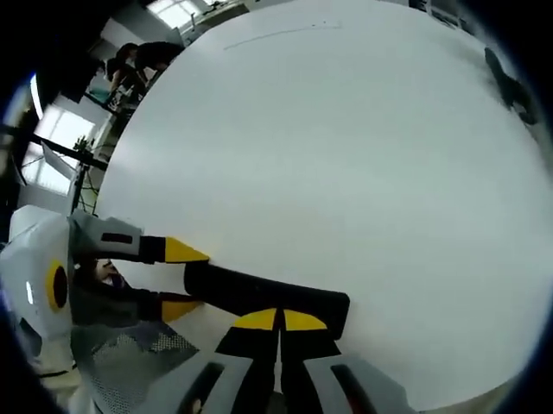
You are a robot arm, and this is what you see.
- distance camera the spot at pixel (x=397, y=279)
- 111mm
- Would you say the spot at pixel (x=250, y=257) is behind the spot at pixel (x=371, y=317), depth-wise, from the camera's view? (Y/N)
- Y
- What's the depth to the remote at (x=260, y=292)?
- 137mm
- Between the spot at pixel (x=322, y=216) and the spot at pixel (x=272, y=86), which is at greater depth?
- the spot at pixel (x=272, y=86)
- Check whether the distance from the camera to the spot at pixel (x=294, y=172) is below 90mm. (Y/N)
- N
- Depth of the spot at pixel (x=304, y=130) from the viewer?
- 161mm
